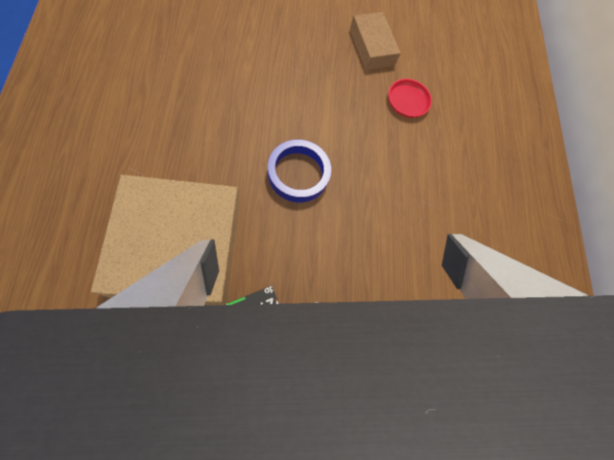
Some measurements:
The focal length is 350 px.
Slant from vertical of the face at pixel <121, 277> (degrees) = 90
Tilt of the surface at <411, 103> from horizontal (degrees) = 0
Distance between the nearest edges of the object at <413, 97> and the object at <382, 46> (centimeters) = 3.9
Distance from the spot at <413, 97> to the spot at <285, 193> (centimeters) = 30.7
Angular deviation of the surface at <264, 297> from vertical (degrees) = 90
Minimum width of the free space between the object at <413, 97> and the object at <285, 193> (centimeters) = 16.2
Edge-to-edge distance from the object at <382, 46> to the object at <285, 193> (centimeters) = 20.0
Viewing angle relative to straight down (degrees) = 19
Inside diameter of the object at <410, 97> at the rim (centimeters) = 7.3
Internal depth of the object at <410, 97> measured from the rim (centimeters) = 1.0
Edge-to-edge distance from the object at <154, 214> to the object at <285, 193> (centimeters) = 5.4
